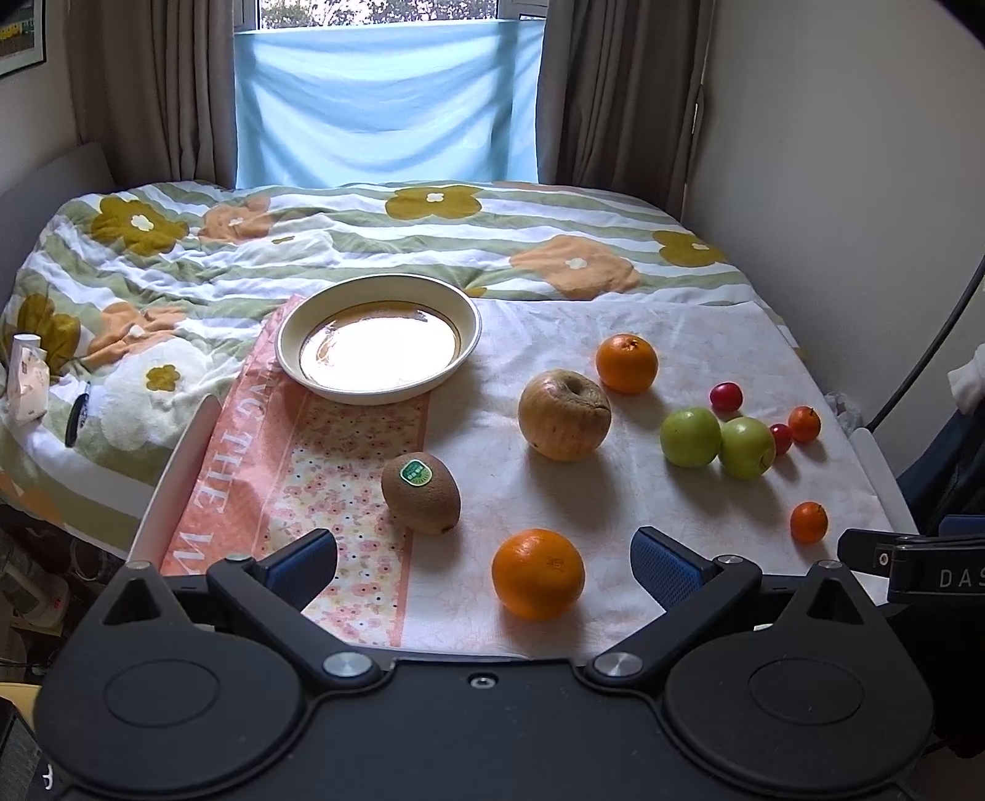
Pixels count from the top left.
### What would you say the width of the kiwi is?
It measures about 4.8 cm.

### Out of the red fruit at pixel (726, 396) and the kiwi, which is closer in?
Should be the kiwi.

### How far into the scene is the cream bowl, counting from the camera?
It's roughly 48.7 cm from the lens.

